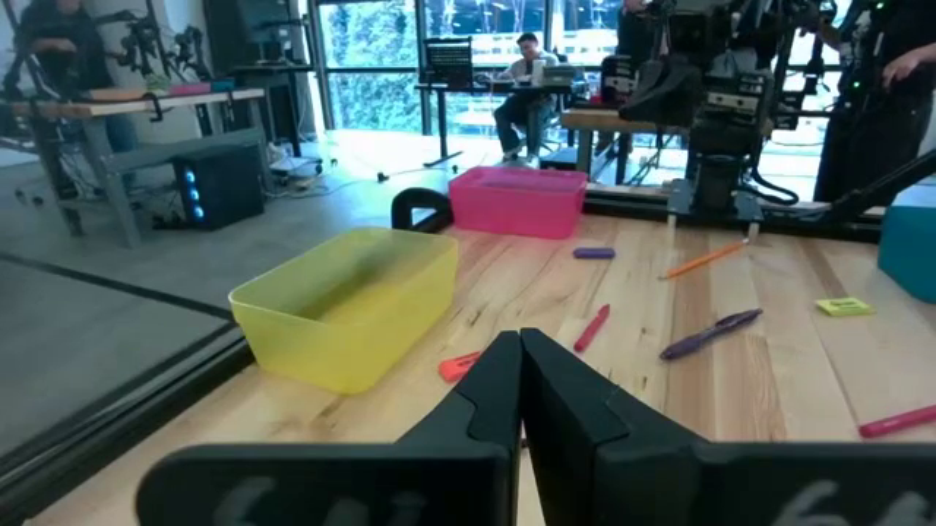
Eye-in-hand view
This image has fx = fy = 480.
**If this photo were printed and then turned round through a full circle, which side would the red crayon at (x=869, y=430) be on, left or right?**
Right

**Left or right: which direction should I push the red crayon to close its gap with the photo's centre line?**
Left

